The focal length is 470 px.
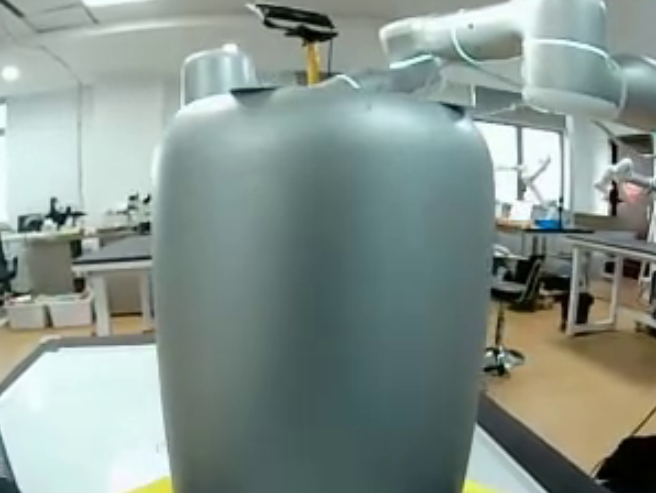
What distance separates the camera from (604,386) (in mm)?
2231

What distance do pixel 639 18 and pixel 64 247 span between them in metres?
5.414

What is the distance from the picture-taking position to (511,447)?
41.2 cm

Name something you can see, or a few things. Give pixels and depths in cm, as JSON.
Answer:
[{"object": "probe", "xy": [315, 456], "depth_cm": 6.3}]

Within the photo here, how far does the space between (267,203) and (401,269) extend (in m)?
0.020

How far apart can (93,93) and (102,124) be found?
1.360 ft

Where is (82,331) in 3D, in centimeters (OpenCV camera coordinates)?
(-197.0, 63.2, 332.2)

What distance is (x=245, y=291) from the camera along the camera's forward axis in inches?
2.47

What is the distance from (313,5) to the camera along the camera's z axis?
3.595m

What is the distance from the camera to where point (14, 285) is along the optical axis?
413.1cm

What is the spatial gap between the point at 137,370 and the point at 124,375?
21 millimetres

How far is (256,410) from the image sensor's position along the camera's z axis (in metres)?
0.063

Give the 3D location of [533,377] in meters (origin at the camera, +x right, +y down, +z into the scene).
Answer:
(1.197, 0.727, 2.428)

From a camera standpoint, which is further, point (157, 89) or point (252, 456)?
point (157, 89)

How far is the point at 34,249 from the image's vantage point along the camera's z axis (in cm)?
364.0

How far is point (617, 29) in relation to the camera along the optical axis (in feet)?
10.991

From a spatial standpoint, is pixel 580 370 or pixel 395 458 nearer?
pixel 395 458

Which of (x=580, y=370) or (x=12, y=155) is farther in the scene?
(x=12, y=155)
